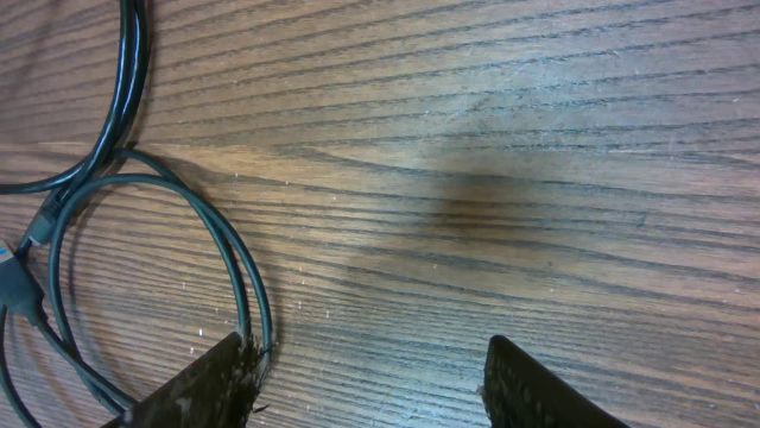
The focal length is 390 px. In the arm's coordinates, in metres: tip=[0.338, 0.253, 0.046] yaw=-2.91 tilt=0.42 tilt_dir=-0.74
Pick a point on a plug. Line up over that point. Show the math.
Plug: at (21, 295)
Going straight down, the gripper lands at: (412, 292)
Offset right in the image ≈ -0.204 m
Offset up in the image ≈ -0.019 m
Image right, in the arm's axes = (cos(yaw), sin(yaw)) = (cos(-2.91), sin(-2.91)) = (-0.973, -0.230)
Image up, in the arm's axes = (-sin(yaw), cos(yaw)) = (0.230, -0.973)
Move = offset right × image right + offset up × image up = -0.204 × (-0.973, -0.230) + (-0.019) × (0.230, -0.973) = (0.194, 0.065) m
New position = tip + move = (0.338, 0.253) + (0.194, 0.065) = (0.532, 0.318) m
Distance to move = √(0.194² + 0.065²) = 0.205 m
Lined up before moving (within 0.02 m)? 0.205 ≥ 0.02, so no
